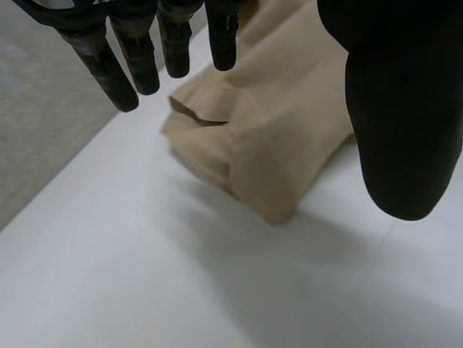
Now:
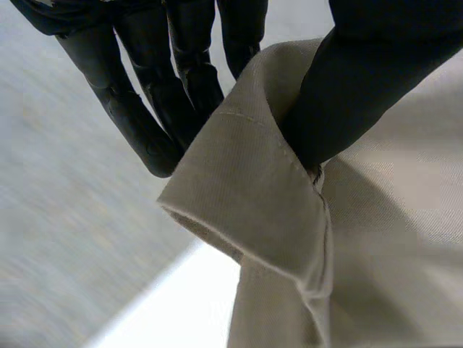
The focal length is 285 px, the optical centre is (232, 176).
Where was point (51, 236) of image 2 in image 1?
out of view
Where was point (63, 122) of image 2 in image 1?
out of view
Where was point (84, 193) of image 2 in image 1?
out of view
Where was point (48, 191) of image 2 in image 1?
out of view
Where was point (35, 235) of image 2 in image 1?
out of view
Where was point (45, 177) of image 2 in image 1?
out of view
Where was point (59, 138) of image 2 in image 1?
out of view
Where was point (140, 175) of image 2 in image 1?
out of view
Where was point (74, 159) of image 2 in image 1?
out of view
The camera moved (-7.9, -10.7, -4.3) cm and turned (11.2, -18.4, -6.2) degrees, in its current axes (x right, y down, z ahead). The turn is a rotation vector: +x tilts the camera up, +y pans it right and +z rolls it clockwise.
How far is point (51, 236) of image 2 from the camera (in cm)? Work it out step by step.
In image 1: out of view, so can't triangulate
Depth by eye ≈ 53.4 cm
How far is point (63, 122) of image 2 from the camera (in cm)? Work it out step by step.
In image 1: out of view, so can't triangulate
Depth by eye ≈ 54.1 cm
